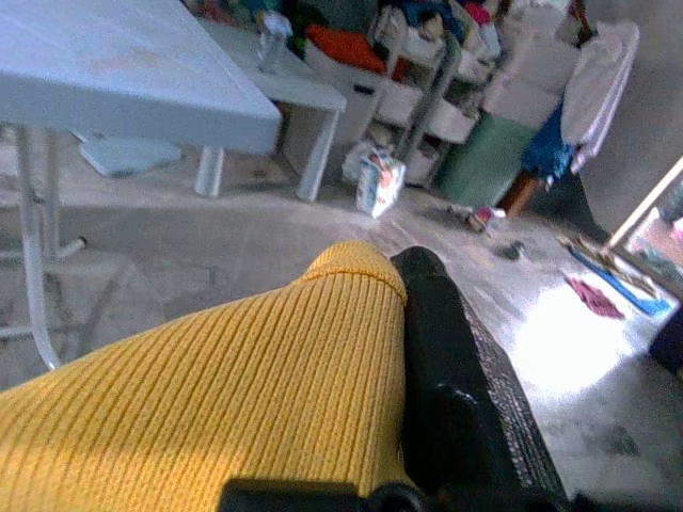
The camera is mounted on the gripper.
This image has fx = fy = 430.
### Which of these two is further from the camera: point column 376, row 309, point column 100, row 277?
Point column 100, row 277

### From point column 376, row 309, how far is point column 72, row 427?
6 cm

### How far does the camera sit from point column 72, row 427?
8 cm

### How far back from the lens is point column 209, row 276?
122 cm

